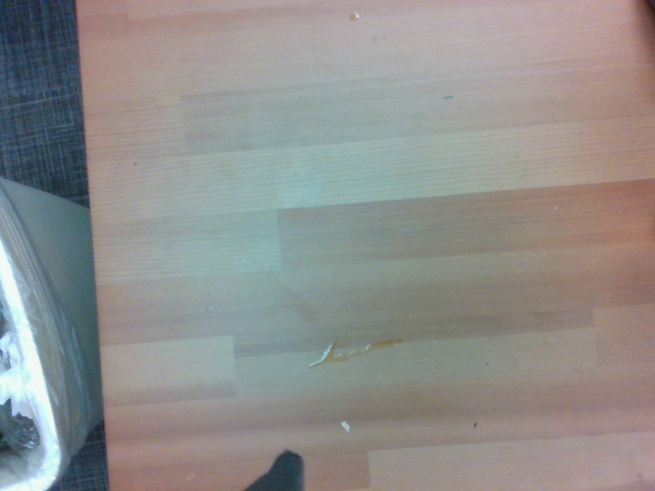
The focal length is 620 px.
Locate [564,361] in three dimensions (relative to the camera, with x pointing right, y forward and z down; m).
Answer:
(0.160, 0.425, 0.083)

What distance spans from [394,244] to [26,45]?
0.780 metres

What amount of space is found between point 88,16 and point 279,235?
0.672 feet

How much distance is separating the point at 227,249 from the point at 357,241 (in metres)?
0.091

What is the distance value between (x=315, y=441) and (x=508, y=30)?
31.3 cm

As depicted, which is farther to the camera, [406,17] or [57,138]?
[57,138]

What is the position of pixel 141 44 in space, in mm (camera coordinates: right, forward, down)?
(-131, 439, -137)

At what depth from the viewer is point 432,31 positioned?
43.6 cm

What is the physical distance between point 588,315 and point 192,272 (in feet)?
0.896

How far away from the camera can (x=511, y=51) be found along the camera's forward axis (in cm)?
43.2

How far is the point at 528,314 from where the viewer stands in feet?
1.400

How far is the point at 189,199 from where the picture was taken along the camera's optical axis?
434mm

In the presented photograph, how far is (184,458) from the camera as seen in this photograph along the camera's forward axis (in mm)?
426

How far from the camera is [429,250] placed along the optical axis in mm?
430

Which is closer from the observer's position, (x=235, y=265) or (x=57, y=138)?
(x=235, y=265)

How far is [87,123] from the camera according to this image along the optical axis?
0.436 meters

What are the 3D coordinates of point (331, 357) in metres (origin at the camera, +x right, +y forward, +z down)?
(0.001, 0.428, 0.082)

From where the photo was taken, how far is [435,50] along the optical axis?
0.435 metres

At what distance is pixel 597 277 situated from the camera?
0.426 metres

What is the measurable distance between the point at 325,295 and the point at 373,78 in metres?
0.155

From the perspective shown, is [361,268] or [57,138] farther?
[57,138]
